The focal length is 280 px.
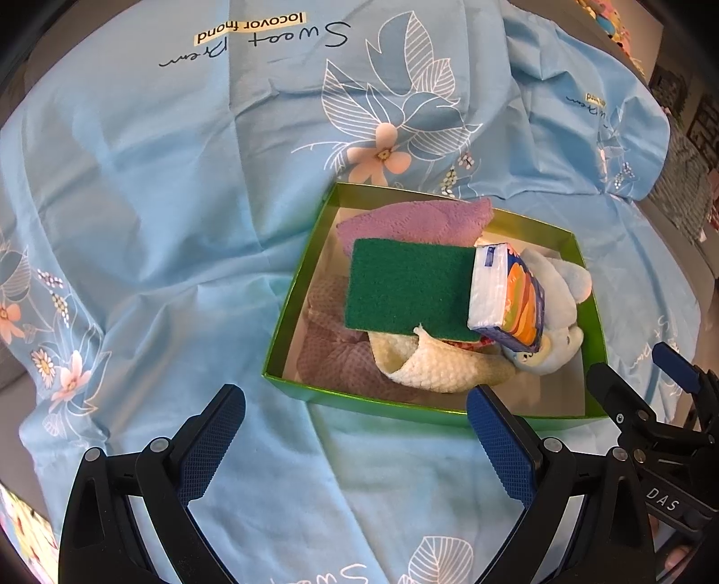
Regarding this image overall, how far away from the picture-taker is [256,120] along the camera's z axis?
186 mm

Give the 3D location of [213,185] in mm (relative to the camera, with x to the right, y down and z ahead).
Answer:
(-129, -109, 207)

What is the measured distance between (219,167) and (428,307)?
20.6 cm

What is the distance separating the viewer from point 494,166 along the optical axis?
350 millimetres

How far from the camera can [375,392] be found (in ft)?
0.603

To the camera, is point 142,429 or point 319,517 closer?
point 319,517

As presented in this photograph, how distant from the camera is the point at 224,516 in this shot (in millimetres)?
171

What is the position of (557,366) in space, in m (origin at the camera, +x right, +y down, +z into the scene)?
(0.165, 0.050, 0.180)

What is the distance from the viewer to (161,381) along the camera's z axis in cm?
23.0

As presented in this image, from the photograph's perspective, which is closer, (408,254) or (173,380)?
(408,254)

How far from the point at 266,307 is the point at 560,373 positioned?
303mm

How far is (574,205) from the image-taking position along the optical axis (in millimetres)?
374

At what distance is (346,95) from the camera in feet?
0.645

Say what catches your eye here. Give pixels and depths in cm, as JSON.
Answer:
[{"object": "cream knit cloth", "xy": [432, 364], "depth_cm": 16.3}, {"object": "pale blue plush elephant", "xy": [562, 306], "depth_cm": 17.0}, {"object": "mauve waffle cloth", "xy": [333, 355], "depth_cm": 20.3}, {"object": "green box", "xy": [292, 298], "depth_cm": 19.9}, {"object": "purple cloth", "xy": [405, 220], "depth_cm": 20.4}, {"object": "green scouring sponge", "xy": [405, 288], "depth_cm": 16.8}]

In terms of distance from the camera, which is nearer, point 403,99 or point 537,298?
point 537,298

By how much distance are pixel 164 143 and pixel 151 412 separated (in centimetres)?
26.1

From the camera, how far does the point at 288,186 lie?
23.7 cm

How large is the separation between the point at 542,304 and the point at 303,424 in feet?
0.688
